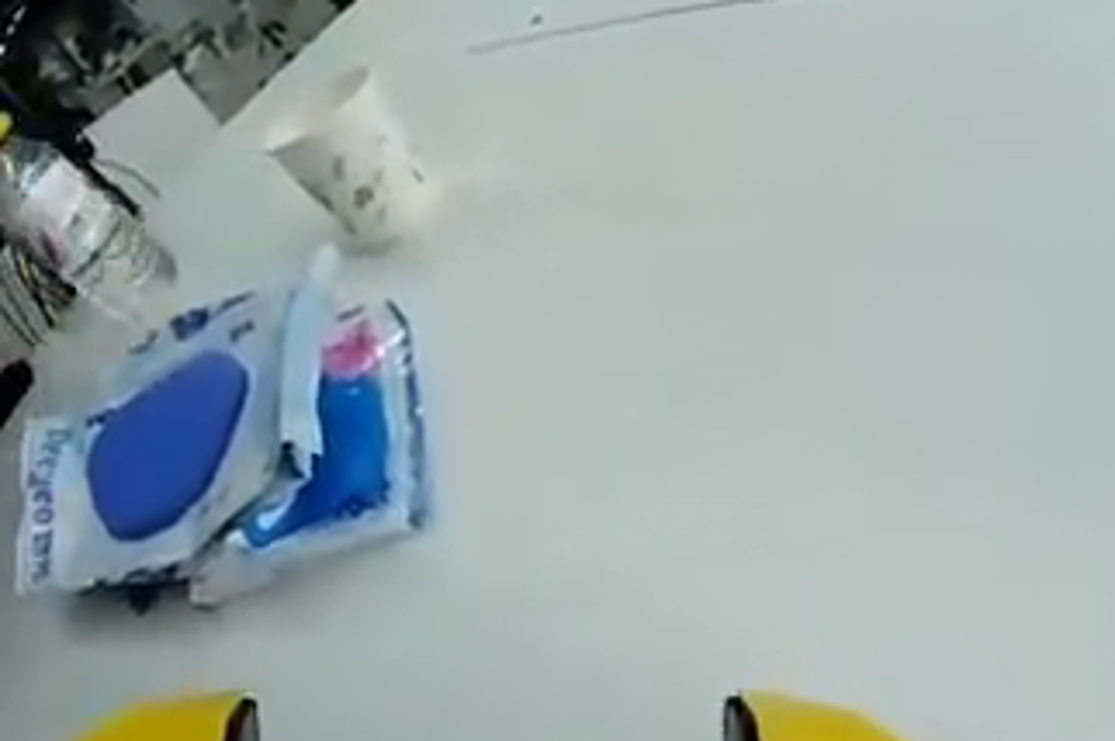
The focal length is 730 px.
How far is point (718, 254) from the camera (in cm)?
25.0
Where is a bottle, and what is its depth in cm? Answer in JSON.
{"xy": [57, 216], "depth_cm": 36.4}
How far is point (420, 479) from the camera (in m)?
0.260
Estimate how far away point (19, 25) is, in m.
4.303
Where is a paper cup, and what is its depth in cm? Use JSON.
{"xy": [341, 147], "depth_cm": 33.9}
